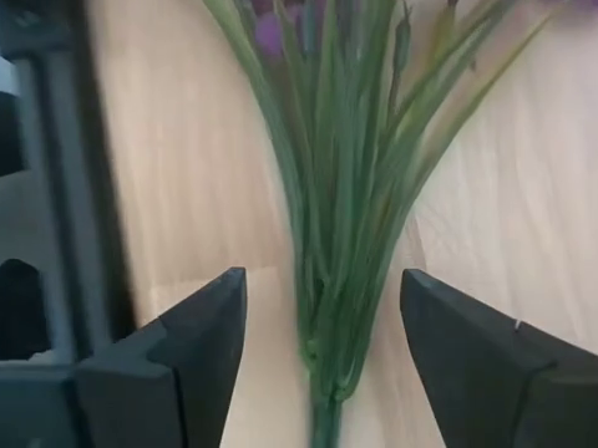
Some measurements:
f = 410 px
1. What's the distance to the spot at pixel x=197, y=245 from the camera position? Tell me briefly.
It's about 0.131 metres away.
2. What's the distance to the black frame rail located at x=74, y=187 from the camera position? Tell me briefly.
It's about 0.126 metres away.
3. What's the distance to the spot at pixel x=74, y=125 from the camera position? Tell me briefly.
It's about 0.126 metres away.
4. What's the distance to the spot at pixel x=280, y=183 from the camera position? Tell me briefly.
It's about 0.132 metres away.
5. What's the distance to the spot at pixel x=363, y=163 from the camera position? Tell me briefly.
It's about 0.127 metres away.
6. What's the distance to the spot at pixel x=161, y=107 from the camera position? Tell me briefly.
It's about 0.133 metres away.
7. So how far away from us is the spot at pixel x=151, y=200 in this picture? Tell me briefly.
Its depth is about 0.132 metres.
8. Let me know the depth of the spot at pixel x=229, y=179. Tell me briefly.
It's about 0.132 metres away.
